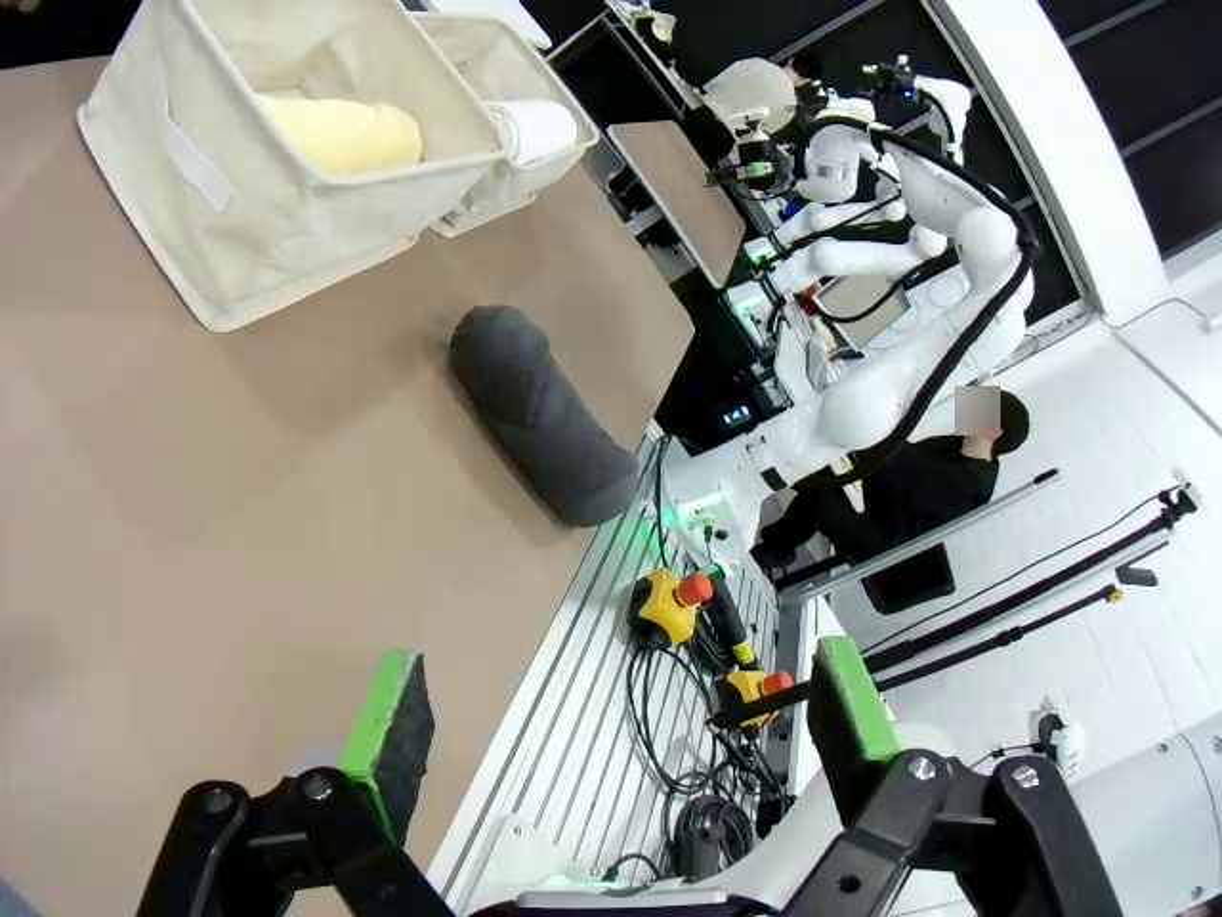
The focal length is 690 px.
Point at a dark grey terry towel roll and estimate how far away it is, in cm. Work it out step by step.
Location: (583, 476)
Opposite edges: (468, 314), (614, 515)
Size in the image = sqrt((614 - 468)^2 + (515 - 314)^2) = 248 px
Physical size ≈ 20.8 cm
Depth = focal length * physical size / size in the image = 690 * 20.8 / 248 = 57.9 cm
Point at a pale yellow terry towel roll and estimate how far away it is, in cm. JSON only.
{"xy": [346, 138], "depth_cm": 46.5}
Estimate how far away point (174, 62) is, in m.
0.301
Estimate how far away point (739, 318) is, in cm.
199.6
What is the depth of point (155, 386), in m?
0.336
